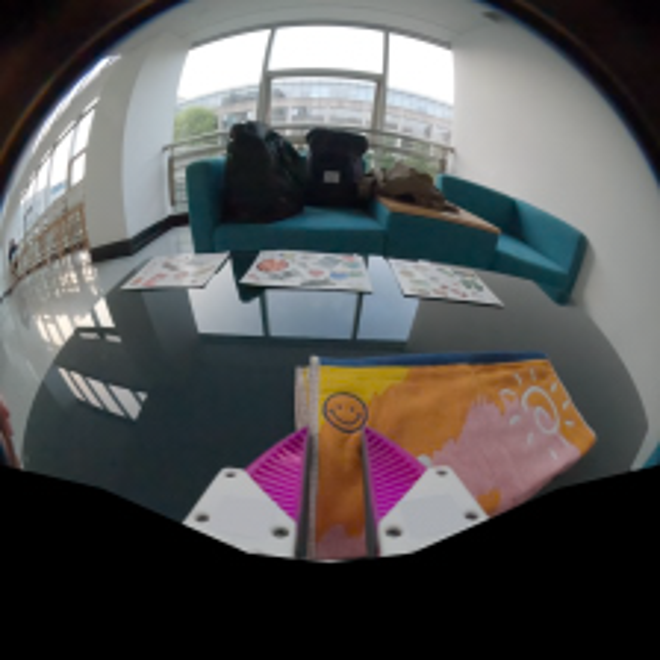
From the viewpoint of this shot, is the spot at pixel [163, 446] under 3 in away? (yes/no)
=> No
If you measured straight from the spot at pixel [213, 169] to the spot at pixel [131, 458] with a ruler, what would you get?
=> Around 35.0 in
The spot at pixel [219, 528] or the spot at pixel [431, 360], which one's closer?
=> The spot at pixel [219, 528]
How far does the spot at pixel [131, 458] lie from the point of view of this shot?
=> Around 5.9 in
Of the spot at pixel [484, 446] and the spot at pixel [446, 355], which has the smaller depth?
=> The spot at pixel [484, 446]
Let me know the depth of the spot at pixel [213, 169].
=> Around 27.3 in
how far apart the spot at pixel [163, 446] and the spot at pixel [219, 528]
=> Around 6.3 in
